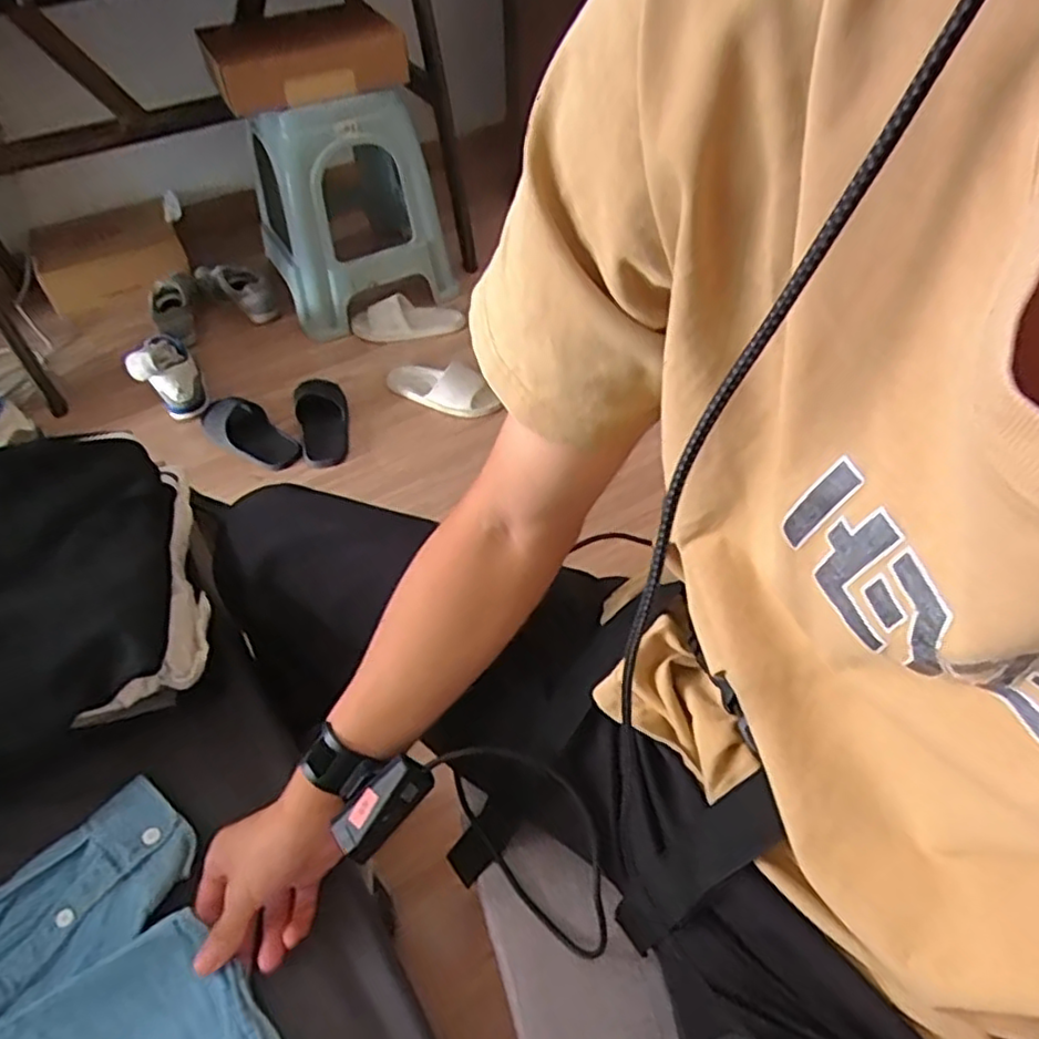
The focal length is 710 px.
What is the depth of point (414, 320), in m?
1.635
